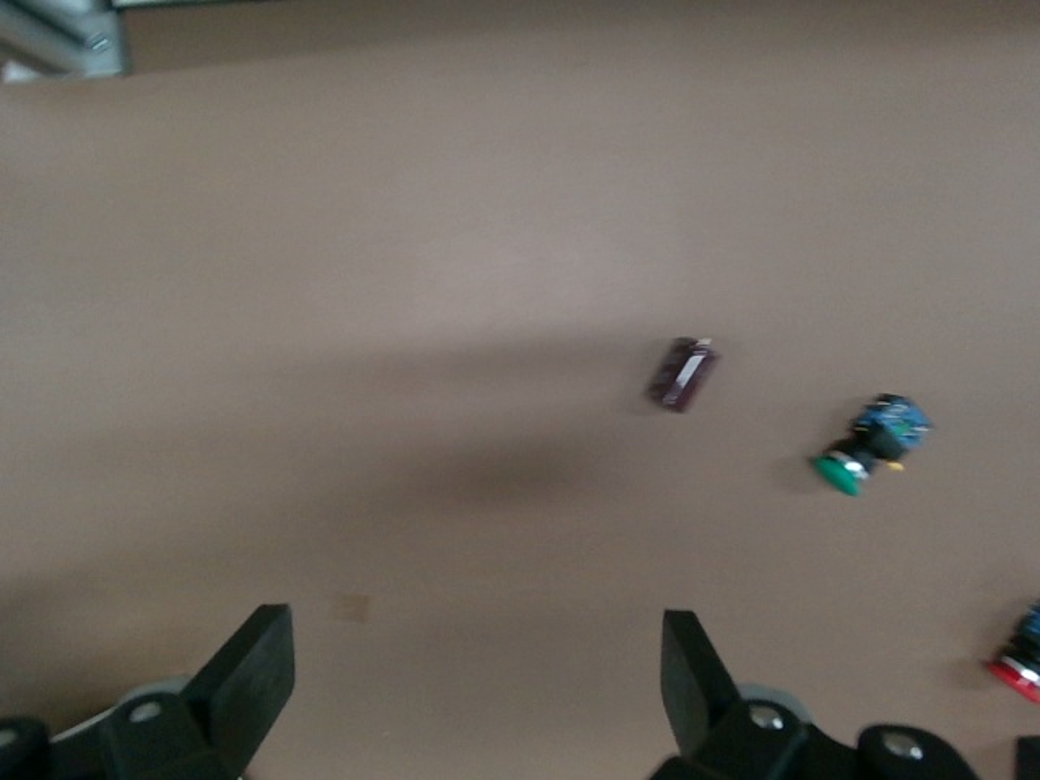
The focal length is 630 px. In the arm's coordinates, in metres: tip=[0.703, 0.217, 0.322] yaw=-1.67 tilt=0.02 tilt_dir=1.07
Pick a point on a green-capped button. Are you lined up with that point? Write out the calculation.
Green-capped button: pixel (870, 442)
Where the gripper would land: (513, 424)
Error right in the image: about 0.263 m
Error up in the image: about -0.012 m
Image right, in the arm's axes = (cos(yaw), sin(yaw)) = (cos(-1.67), sin(-1.67)) = (-0.099, -0.995)
Image up, in the arm's axes = (-sin(yaw), cos(yaw)) = (0.995, -0.099)
Move = error right * image right + error up * image up = 0.263 * (-0.099, -0.995) + (-0.012) * (0.995, -0.099) = (-0.038, -0.260) m
Goal = tip + move = (0.703, 0.217) + (-0.038, -0.260) = (0.665, -0.043) m
Distance to move = sqrt((-0.038)^2 + (-0.260)^2) = 0.263 m
Lined up (within 0.02 m)? 0.263 >= 0.02, so no
